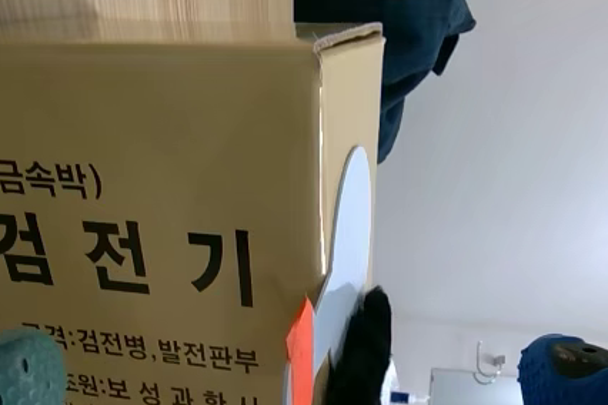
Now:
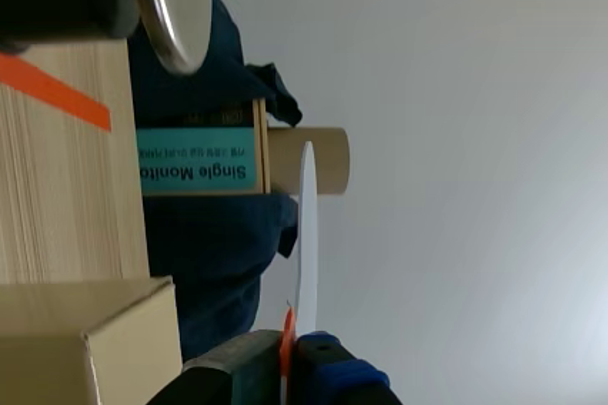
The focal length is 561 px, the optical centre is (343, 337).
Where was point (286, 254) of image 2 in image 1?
[437, 73]
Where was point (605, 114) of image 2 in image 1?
out of view
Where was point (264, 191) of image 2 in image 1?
out of view
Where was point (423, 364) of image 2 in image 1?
[546, 226]
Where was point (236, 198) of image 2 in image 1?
out of view
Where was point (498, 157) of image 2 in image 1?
out of view
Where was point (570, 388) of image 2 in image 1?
out of view
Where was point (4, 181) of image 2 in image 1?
out of view
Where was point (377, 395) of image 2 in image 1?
on the gripper
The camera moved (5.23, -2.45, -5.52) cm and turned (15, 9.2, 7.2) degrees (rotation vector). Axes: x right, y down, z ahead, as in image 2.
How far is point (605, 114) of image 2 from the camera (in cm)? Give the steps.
Match in image 1: out of view, so can't triangulate
Depth ≈ 105.4 cm
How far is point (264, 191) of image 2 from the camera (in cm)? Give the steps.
Match in image 1: out of view, so can't triangulate
Depth ≈ 61.1 cm
